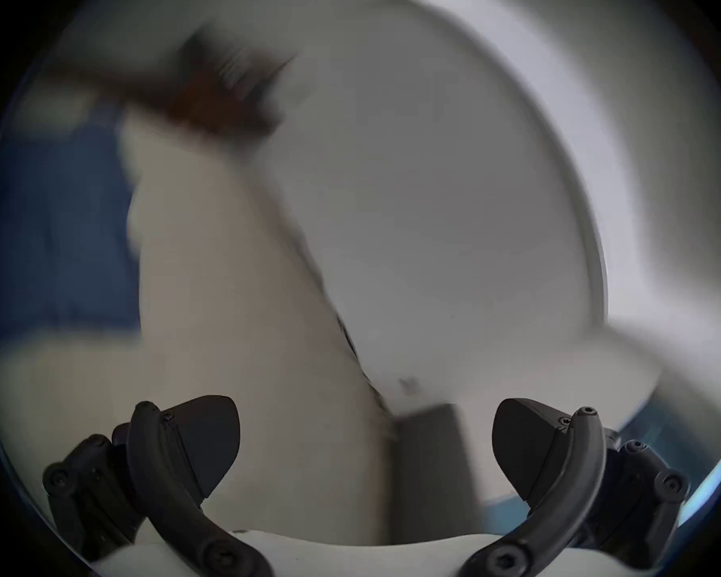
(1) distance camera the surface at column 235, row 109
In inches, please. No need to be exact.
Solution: about 33 inches
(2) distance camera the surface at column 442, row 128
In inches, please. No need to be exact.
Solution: about 44 inches
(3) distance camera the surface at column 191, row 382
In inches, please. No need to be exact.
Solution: about 13 inches
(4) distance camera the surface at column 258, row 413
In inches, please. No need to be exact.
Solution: about 19 inches
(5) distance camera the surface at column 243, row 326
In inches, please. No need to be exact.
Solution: about 22 inches
